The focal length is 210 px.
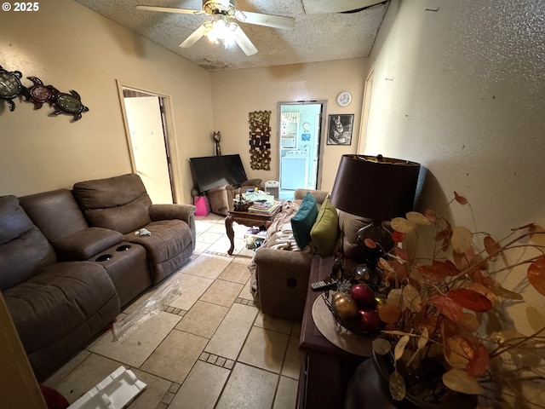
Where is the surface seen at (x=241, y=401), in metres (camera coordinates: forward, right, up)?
(1.16, -0.17, -1.07)

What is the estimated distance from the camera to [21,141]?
1.72 meters

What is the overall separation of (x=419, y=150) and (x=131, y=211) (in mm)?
2552

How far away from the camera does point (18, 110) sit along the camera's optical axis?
5.54 feet

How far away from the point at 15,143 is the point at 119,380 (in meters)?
1.95

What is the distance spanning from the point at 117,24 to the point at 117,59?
361 mm

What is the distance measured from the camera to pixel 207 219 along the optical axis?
12.3ft

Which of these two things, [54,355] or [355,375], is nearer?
[355,375]

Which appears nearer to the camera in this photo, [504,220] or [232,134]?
[504,220]

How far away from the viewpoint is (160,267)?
6.50 ft

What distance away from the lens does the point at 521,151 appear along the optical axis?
46 centimetres

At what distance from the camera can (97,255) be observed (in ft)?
5.53

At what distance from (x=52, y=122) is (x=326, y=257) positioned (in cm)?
262

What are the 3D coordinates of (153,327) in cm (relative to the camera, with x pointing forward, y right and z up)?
(159, -89, -92)

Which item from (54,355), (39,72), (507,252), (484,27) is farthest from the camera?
(39,72)

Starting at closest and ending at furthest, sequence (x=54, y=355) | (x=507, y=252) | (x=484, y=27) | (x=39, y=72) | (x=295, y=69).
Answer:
(x=507, y=252)
(x=484, y=27)
(x=54, y=355)
(x=39, y=72)
(x=295, y=69)

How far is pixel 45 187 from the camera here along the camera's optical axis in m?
1.89

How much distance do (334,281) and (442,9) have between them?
130 centimetres

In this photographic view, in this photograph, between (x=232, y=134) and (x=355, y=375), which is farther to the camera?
(x=232, y=134)

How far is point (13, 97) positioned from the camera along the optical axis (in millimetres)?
1633

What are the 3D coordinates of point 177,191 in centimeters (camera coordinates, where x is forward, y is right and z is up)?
(357, -159, 22)

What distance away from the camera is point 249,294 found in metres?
1.93

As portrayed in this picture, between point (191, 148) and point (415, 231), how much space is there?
3.69 m
